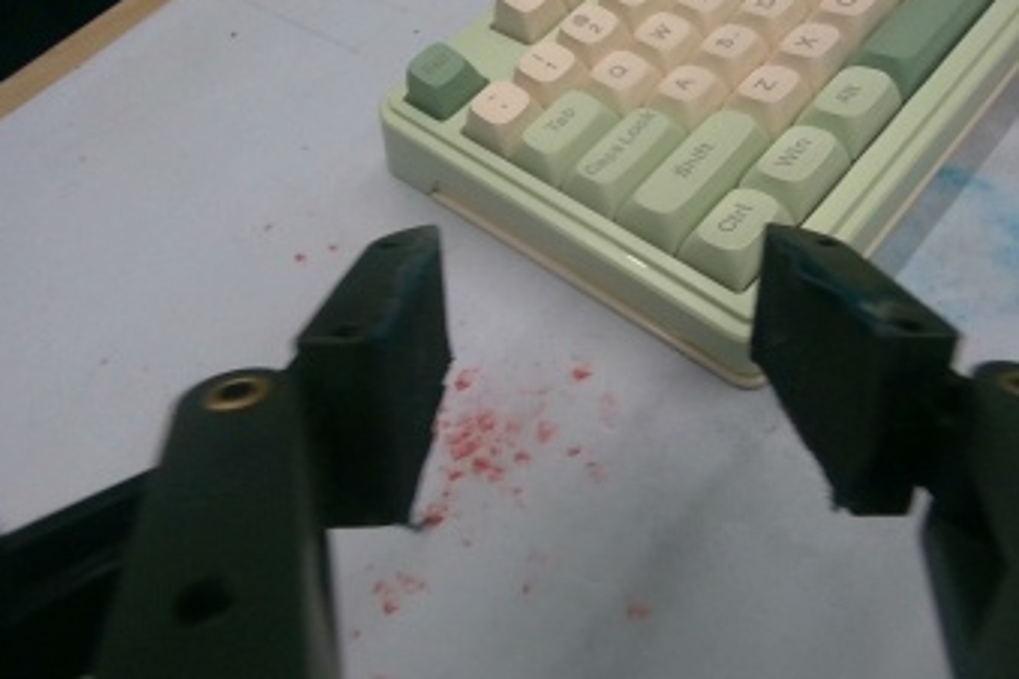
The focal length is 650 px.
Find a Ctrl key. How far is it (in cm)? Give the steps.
Pixel: (719, 250)
Endpoints: (708, 275), (767, 195)
Size in pixels = sqrt((767 - 708)^2 + (275 - 195)^2) = 99 px
True size: about 2.2 cm
Depth = focal length * true size / size in pixels = 650 * 2.2 / 99 = 14.4 cm
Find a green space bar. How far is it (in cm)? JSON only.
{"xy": [945, 1], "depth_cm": 16.9}
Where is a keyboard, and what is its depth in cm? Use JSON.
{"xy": [671, 100], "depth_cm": 17.0}
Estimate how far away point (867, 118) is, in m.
0.155
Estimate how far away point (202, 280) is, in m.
0.221
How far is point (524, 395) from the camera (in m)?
0.168
